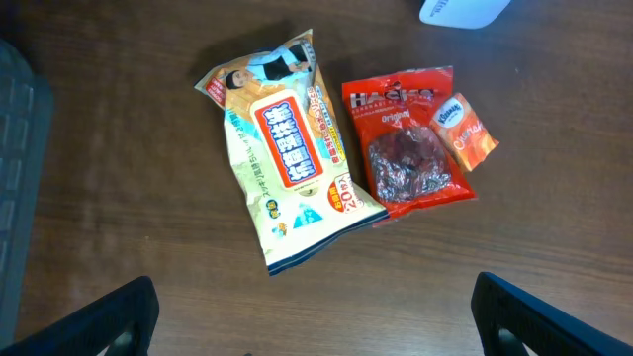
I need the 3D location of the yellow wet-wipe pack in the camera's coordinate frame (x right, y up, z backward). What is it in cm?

(-0.9, -2.6, -32.9)

